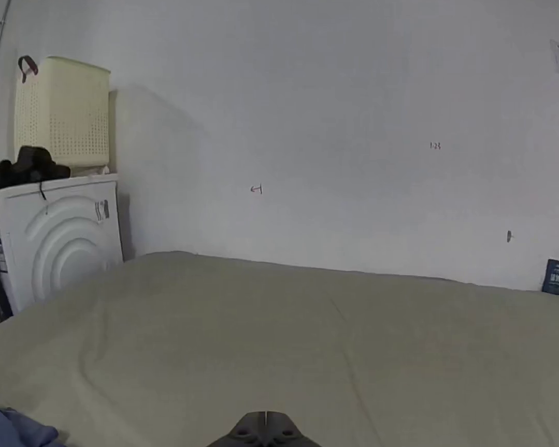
the camera and the surface at (382, 52) less than 38 centimeters apart?
(A) No
(B) Yes
-> A
the camera and the surface at (305, 337) less than 29 centimeters apart?
(A) Yes
(B) No
-> B
the camera and the surface at (299, 223) less than 200 centimeters apart?
(A) Yes
(B) No
-> A
the camera and the surface at (393, 173) less than 50 centimeters apart?
(A) Yes
(B) No
-> B
